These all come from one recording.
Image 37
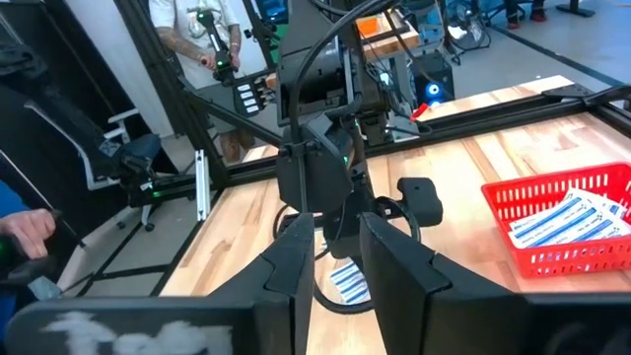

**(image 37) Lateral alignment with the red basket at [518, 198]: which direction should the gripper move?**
right

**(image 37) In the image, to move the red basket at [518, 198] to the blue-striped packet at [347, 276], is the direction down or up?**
down

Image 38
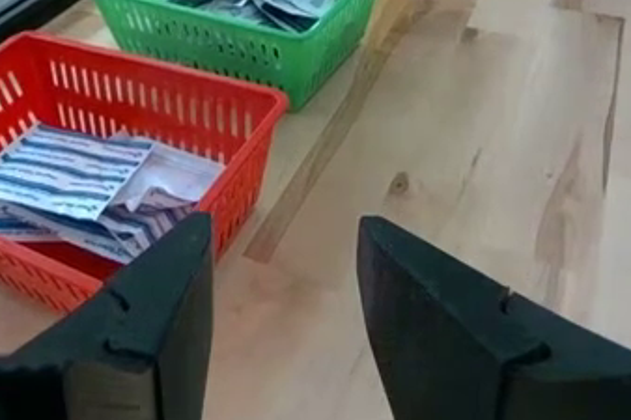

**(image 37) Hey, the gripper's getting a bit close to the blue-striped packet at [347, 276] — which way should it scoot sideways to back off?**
left

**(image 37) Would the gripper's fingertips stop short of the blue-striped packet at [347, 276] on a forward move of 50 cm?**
no

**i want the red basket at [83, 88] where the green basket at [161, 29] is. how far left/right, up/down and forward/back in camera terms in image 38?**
right 3.5 cm, up 3.6 cm and forward 3.5 cm

